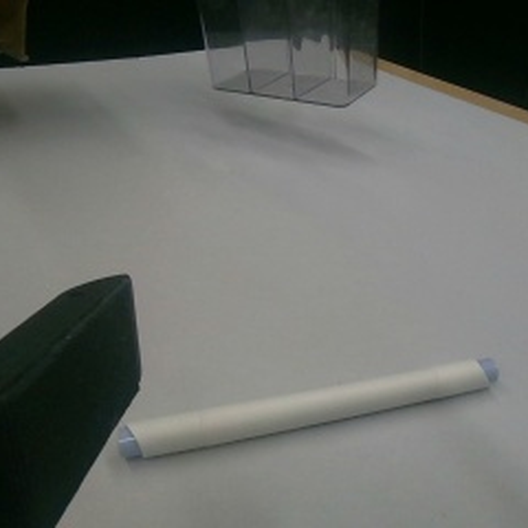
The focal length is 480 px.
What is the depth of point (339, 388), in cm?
18.5
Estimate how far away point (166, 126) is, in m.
0.419
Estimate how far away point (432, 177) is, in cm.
36.2
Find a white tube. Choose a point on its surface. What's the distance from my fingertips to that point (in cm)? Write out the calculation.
Where the fingertips would meet: at (336, 291), depth ≈ 11.2 cm
White tube: at (236, 423), depth ≈ 17.1 cm
Ahead = object depth - fingertip depth = 17.1 - 11.2 = 5.9 cm
Right of the fingertips ≈ -3.1 cm
Down from the fingertips ≈ 5.1 cm
Total distance = √(ahead² + right² + down²) = √(5.9² + (-3.1)² + 5.1²) = 8.4 cm
